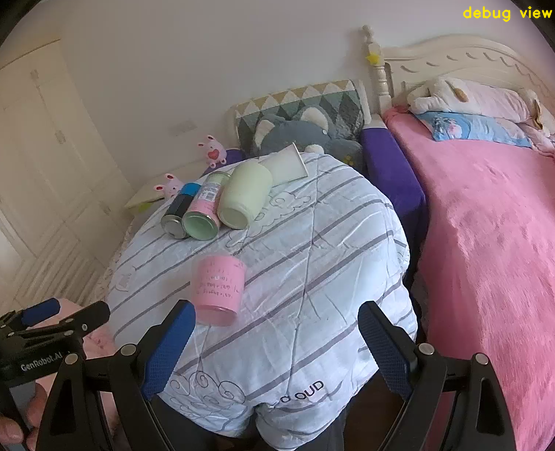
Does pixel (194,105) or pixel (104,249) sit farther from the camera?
pixel (104,249)

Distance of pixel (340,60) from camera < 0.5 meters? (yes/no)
no

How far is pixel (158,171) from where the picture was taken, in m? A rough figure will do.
1.7 meters

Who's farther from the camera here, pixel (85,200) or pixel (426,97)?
pixel (85,200)

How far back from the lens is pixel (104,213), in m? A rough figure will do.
1.6 meters

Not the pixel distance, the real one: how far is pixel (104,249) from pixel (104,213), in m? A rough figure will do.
0.3 meters

